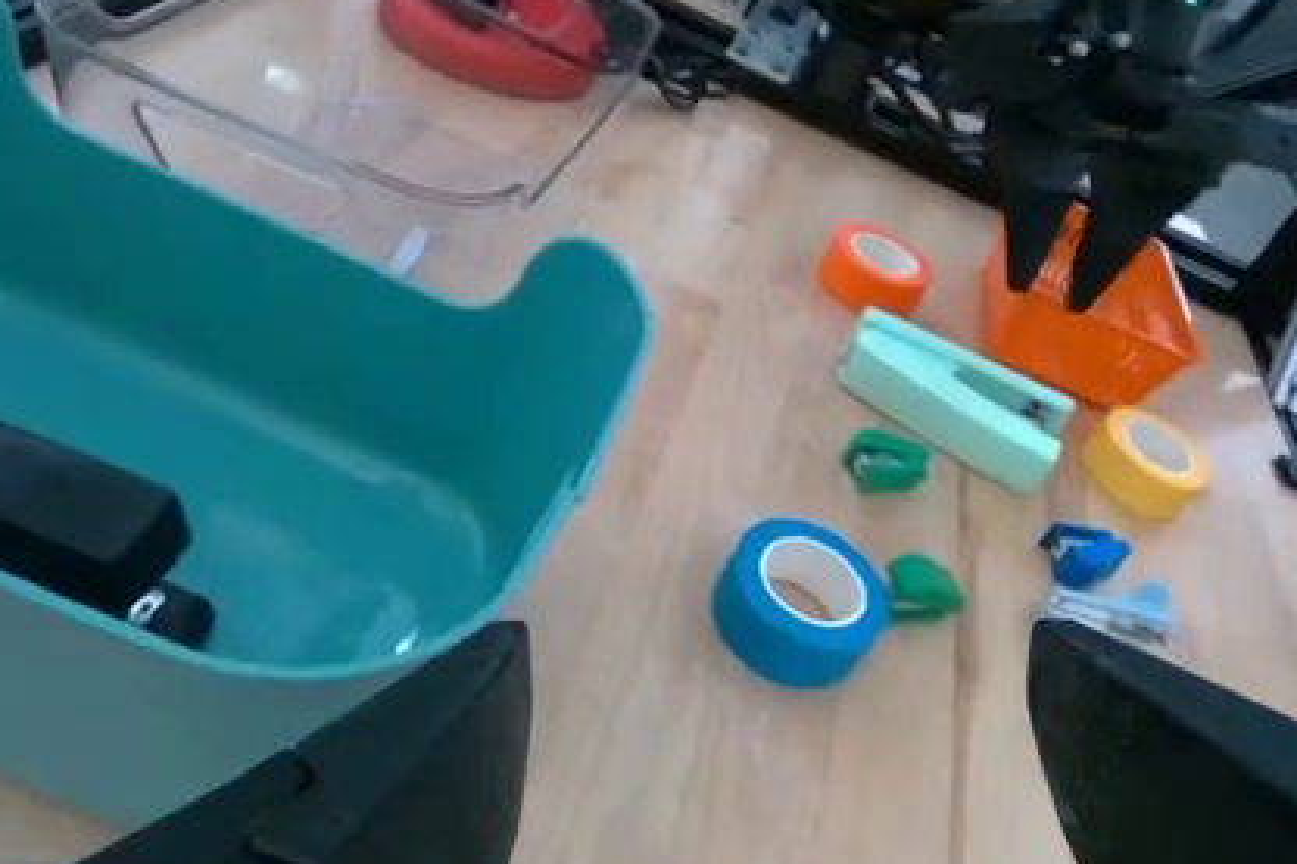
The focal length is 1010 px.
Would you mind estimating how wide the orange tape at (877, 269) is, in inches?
2.3 inches
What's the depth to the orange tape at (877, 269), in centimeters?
56.3 centimeters
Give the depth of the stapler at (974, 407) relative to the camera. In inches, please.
19.3 inches
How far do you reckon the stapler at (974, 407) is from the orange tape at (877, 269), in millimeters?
115 millimeters
